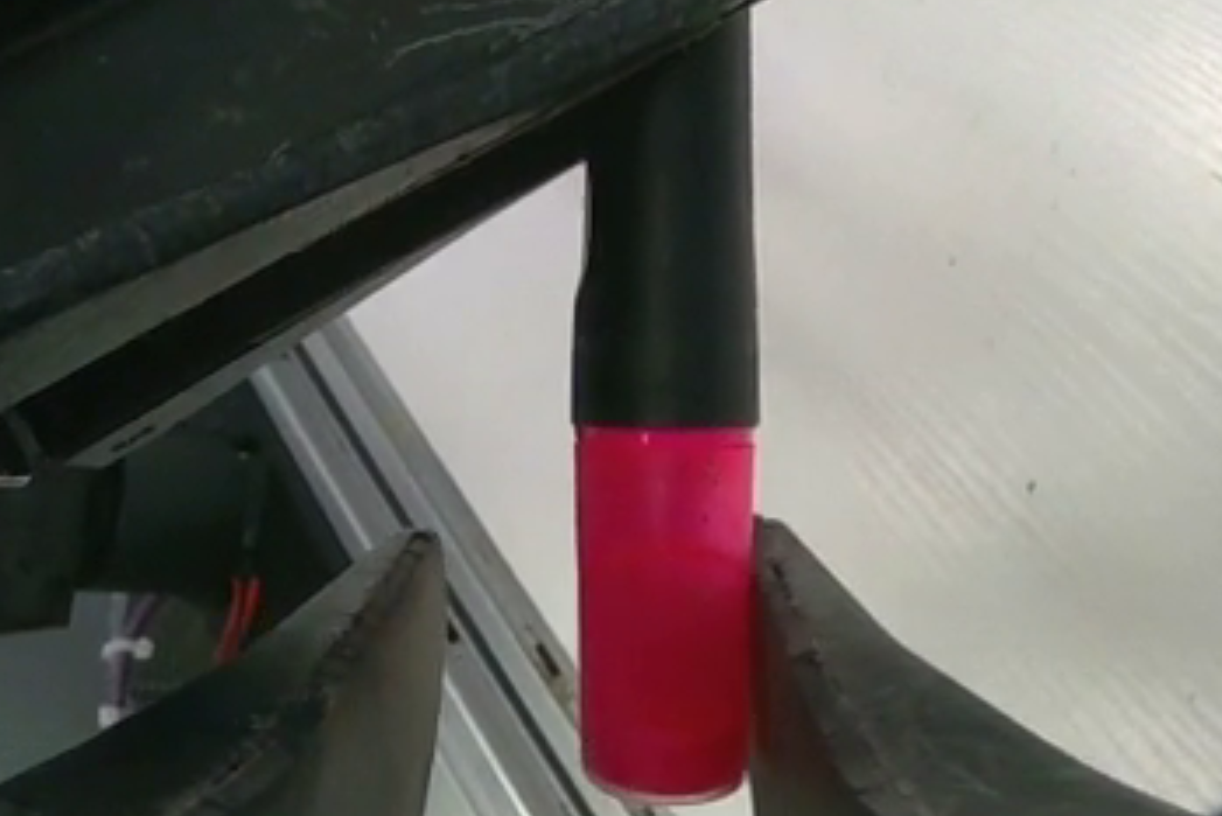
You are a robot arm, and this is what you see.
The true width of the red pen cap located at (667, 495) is 15 millimeters.
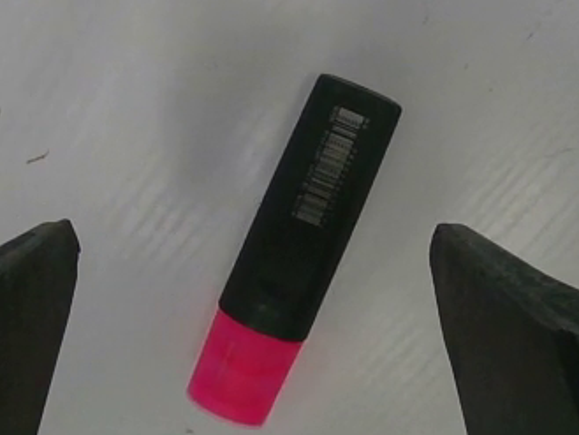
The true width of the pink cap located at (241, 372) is 25 millimeters.
